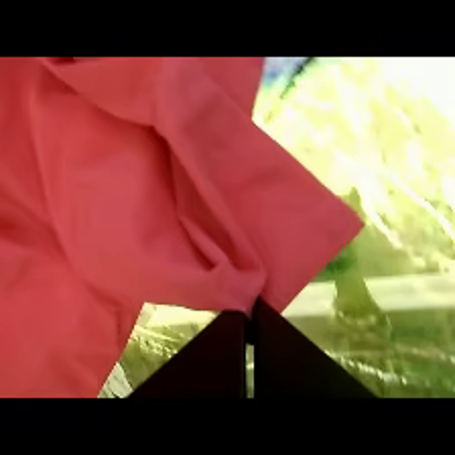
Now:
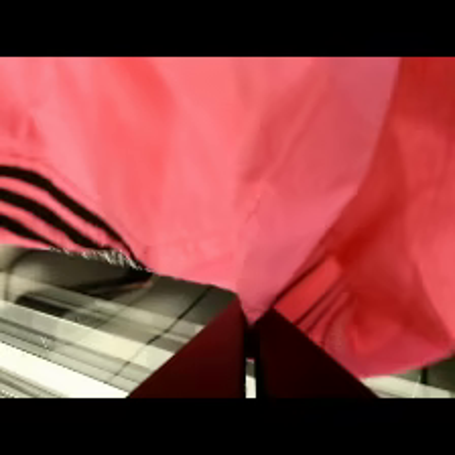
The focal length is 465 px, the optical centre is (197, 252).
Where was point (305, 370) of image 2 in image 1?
on the gripper
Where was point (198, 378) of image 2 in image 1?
on the gripper
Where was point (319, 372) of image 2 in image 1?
on the gripper
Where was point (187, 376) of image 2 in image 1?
on the gripper
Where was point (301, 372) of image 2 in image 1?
on the gripper
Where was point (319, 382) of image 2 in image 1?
on the gripper
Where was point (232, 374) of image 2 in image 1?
on the gripper
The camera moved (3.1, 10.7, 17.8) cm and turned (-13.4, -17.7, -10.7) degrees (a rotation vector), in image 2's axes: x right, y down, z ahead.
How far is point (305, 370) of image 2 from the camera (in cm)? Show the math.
Match in image 1: it moves with the camera, so can't triangulate
Estimated depth ≈ 10.9 cm
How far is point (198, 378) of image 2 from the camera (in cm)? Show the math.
Match in image 1: it moves with the camera, so can't triangulate
Estimated depth ≈ 10.6 cm
